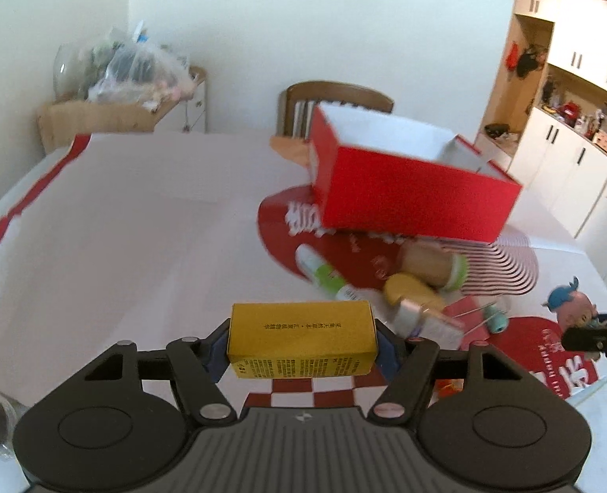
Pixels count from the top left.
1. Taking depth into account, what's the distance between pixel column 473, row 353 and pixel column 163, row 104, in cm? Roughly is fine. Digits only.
80
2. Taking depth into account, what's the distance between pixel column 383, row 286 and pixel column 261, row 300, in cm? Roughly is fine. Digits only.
13
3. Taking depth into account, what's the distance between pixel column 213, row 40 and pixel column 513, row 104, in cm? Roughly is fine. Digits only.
305
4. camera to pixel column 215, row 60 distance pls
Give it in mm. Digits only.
947
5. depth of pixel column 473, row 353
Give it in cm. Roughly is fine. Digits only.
8
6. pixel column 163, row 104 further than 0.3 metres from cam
Yes.
